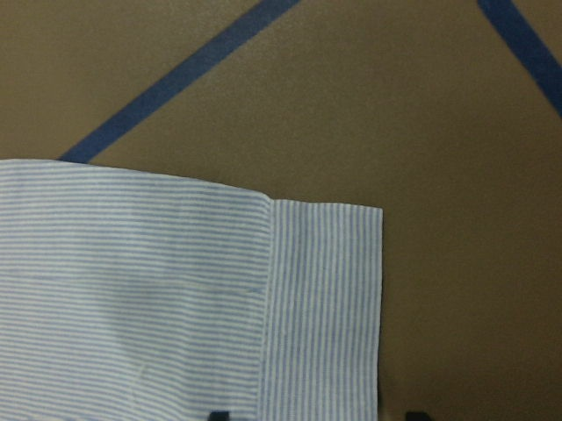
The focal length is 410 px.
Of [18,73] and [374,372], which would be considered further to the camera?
[18,73]

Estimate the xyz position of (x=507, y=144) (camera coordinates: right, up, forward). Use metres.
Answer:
(0.082, 0.024, 0.148)

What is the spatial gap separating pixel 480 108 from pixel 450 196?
3.4 cm

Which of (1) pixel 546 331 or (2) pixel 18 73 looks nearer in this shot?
(1) pixel 546 331

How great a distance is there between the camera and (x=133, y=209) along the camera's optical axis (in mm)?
176

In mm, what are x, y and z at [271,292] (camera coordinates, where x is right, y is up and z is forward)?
(-4, -33, 162)

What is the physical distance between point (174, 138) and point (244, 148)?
0.105 ft

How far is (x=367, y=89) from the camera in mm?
158

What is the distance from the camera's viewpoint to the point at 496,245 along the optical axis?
149 millimetres

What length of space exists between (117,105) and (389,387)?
0.164 meters

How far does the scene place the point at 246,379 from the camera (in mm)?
163

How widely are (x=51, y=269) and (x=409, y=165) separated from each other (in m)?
0.161

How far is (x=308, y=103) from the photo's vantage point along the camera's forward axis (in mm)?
163

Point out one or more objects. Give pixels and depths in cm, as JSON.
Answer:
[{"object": "sleeve cuff", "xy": [324, 307], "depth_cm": 15.8}]

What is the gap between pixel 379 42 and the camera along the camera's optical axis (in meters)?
0.158

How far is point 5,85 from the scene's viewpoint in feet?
0.630

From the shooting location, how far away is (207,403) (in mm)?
164
